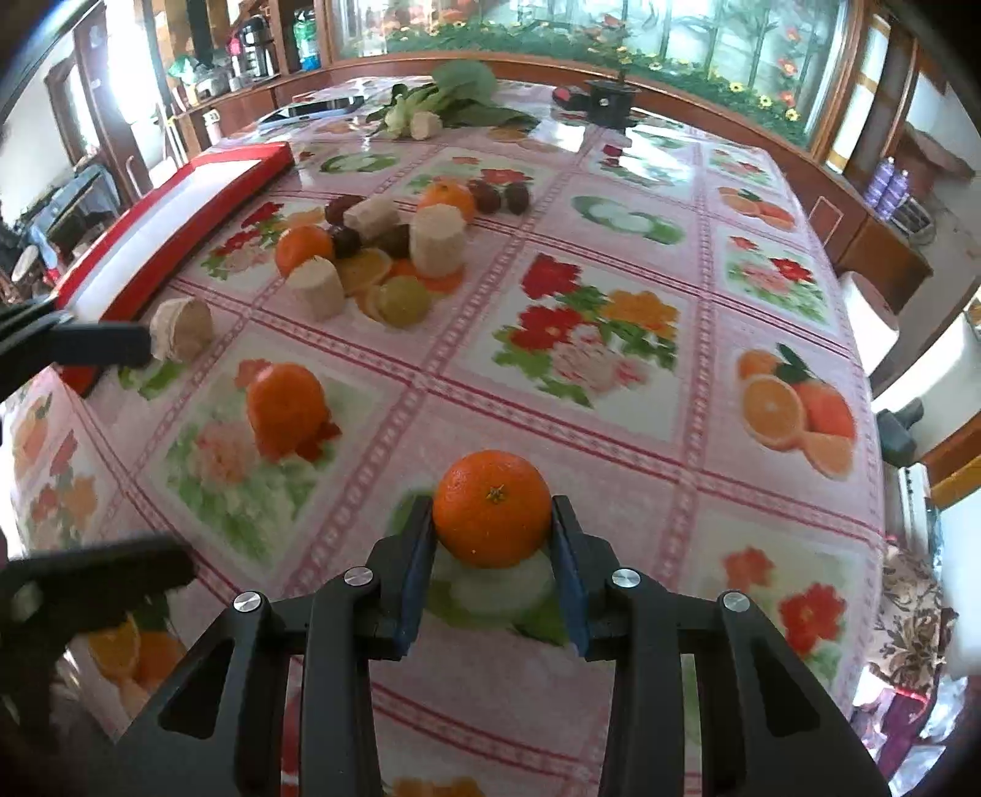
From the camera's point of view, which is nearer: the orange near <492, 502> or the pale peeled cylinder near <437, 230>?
The orange

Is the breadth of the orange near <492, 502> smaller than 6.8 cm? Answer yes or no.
Yes

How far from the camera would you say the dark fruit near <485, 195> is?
22.0 cm

